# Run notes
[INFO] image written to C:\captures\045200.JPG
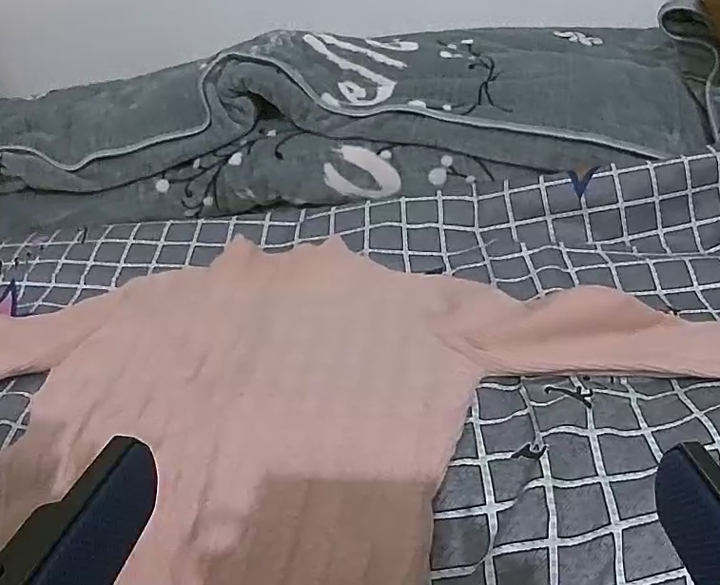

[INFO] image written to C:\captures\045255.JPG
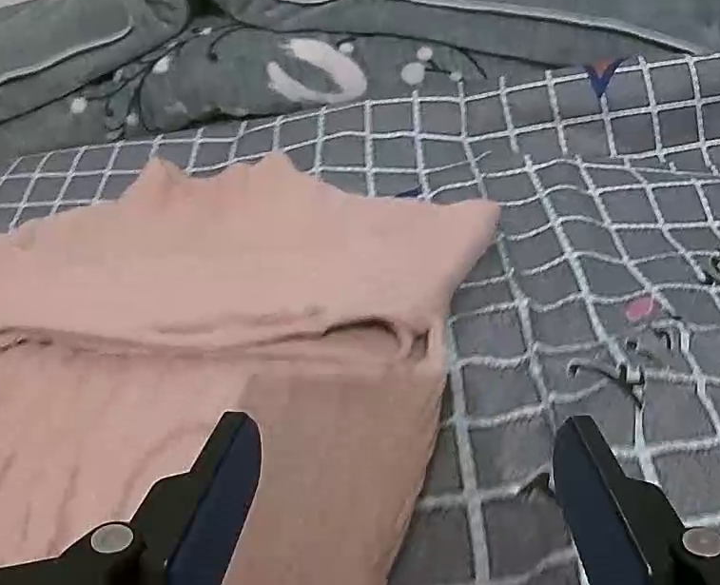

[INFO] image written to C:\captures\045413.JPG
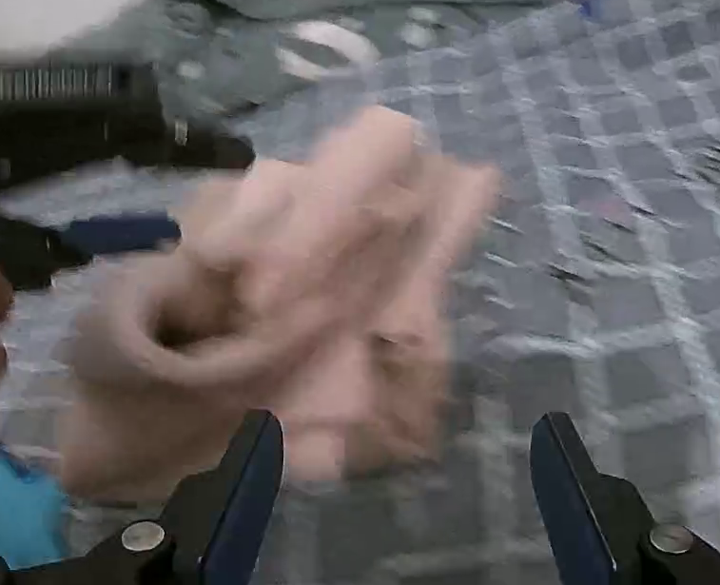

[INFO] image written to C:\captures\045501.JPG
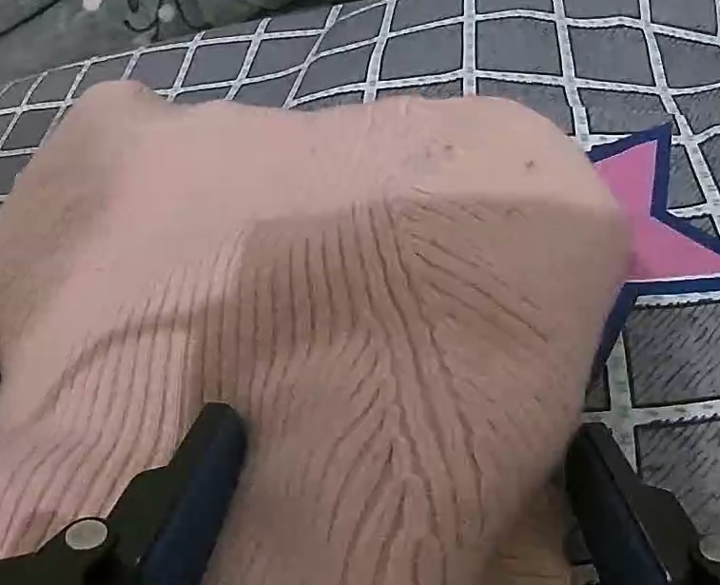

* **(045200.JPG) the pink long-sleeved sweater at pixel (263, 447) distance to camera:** 388 mm.
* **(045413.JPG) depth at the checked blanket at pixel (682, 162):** 313 mm.
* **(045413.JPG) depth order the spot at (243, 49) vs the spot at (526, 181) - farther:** The spot at (243, 49).
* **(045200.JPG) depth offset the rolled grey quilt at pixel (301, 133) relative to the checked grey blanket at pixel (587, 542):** 423 mm.
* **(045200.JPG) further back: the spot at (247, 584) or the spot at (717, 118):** The spot at (717, 118).
